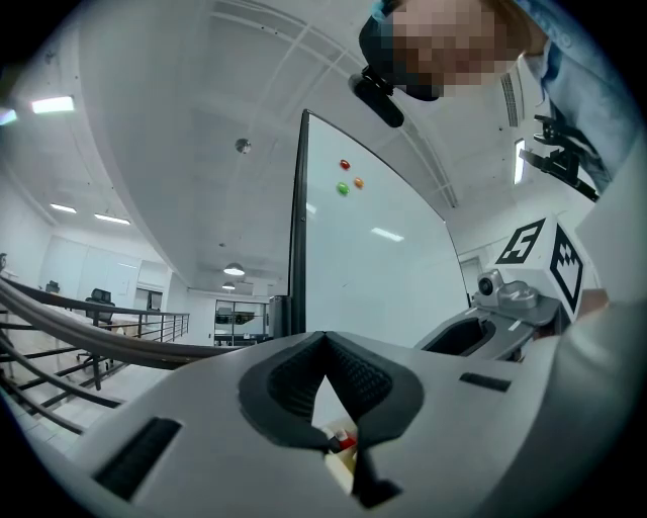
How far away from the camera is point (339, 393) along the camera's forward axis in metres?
0.09

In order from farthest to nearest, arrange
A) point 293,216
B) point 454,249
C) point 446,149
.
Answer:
1. point 446,149
2. point 454,249
3. point 293,216

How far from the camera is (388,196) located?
1.462ft

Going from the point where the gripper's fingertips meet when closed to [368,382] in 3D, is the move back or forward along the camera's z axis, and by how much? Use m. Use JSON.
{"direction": "back", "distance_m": 0.049}

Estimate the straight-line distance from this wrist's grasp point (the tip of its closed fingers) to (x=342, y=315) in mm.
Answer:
101

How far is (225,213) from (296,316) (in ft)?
11.84

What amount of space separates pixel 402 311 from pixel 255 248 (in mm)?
4308

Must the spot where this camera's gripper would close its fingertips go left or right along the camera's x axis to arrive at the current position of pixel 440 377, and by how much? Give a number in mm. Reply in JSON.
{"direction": "right", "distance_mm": 34}

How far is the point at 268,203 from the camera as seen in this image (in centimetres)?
288.6

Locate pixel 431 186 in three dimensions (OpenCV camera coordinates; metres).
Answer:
(2.312, -1.583, 2.741)

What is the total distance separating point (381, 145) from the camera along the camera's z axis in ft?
6.68

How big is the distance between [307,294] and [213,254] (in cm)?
501.5

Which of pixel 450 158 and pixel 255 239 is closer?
pixel 450 158

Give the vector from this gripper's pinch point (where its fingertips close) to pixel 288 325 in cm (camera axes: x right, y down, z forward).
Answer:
(-4.6, 1.6, 4.1)

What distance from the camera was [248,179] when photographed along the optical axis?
2351 millimetres

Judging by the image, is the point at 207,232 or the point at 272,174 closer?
the point at 272,174

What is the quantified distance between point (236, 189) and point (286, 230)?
148.1cm

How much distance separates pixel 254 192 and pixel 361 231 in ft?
9.75

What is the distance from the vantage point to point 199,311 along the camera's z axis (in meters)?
4.00

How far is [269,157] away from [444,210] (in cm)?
441.4

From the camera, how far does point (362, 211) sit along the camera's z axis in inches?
12.64

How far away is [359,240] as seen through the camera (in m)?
0.28

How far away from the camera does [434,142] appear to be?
176.1 centimetres

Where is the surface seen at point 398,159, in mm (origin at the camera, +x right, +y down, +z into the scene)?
(1298, -1757, 2242)

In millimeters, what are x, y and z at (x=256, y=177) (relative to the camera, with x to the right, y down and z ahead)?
(-1198, -1433, 2352)

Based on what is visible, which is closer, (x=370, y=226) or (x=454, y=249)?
(x=370, y=226)

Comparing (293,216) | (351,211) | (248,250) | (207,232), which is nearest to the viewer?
(293,216)
